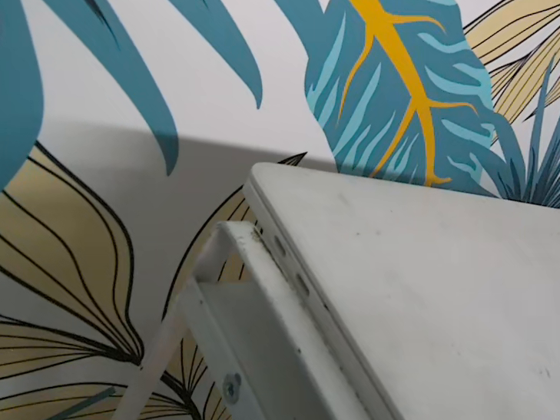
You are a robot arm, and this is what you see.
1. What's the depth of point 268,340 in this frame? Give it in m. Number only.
0.159
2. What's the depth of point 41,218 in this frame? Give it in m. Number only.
0.249
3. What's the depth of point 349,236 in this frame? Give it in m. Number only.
0.177
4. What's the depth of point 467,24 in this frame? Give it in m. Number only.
0.343
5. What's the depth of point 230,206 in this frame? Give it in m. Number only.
0.324
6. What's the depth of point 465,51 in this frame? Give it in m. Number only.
0.362
